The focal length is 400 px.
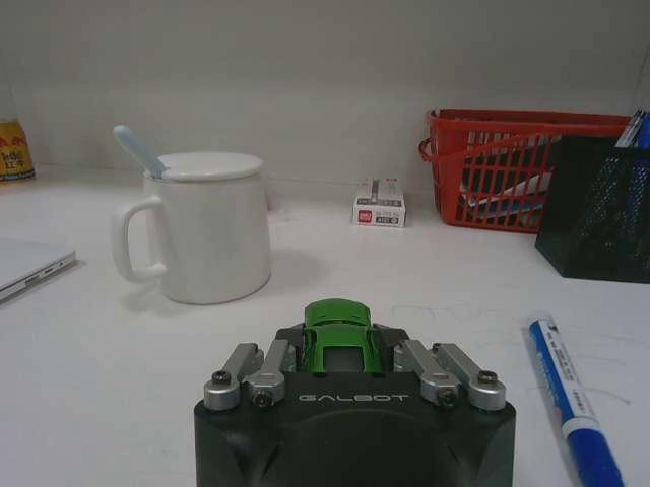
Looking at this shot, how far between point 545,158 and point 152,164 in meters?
0.352

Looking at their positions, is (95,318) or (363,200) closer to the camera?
(95,318)

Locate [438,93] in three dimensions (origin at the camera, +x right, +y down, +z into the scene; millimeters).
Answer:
(163, -211, 544)

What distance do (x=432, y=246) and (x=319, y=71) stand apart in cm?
32.4

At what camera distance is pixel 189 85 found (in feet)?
2.026

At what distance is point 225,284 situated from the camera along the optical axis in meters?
0.284

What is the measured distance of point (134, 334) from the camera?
0.253 metres

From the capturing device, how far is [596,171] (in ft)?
0.982

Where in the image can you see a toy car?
[343, 345]

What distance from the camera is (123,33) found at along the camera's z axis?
60.9cm

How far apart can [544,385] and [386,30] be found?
0.483 m

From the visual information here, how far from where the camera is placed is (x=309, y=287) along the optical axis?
12.36 inches

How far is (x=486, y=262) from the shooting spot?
14.28 inches

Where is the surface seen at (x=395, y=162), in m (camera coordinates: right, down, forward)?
(0.113, -0.126, 0.593)

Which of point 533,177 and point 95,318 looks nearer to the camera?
point 95,318

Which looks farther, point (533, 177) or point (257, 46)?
point (257, 46)

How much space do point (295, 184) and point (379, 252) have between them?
0.272 metres

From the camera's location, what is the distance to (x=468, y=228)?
1.452 ft
